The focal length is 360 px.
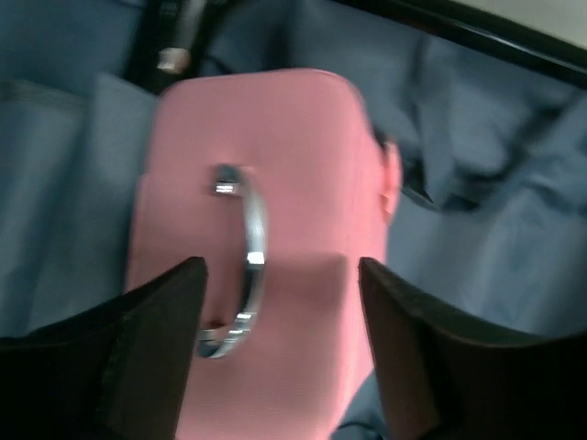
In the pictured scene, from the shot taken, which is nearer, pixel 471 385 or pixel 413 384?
pixel 471 385

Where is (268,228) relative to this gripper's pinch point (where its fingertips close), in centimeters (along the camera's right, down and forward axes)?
(-0.7, -1.4, 1.9)

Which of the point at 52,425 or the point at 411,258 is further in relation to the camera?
the point at 411,258

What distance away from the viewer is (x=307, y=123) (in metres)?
0.167

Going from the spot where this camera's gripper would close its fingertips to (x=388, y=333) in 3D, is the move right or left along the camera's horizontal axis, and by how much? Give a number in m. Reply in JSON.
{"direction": "right", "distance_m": 0.037}

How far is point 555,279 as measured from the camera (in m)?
0.314

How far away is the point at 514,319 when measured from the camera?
1.014ft

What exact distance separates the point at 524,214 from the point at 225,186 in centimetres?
26.0

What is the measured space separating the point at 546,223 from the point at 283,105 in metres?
0.266

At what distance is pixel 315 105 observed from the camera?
0.167 meters

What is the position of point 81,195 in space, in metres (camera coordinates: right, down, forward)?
(-0.123, -0.017, 0.204)

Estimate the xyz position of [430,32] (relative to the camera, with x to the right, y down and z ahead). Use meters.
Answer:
(0.090, -0.129, 0.238)

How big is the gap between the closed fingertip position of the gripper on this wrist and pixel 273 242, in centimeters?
2.0

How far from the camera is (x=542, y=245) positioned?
1.018ft

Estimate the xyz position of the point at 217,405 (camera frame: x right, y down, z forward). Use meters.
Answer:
(-0.037, 0.085, 0.169)

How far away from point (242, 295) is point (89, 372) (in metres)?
0.091

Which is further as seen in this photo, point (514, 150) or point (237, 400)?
point (514, 150)

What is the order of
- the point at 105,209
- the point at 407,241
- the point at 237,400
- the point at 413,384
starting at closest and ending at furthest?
the point at 413,384
the point at 237,400
the point at 105,209
the point at 407,241

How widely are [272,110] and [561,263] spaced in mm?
300

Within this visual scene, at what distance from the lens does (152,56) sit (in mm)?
212

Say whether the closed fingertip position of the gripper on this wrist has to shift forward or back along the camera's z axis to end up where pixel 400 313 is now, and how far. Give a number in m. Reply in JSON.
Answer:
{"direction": "back", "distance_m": 0.047}

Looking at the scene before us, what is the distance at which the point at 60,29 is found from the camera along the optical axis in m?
0.188

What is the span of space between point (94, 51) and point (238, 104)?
0.292ft

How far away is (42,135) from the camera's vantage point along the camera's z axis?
0.618 ft

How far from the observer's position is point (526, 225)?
11.93 inches

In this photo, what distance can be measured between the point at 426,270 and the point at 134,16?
287mm

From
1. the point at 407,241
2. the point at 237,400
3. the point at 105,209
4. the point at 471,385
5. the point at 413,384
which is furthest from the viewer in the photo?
the point at 407,241
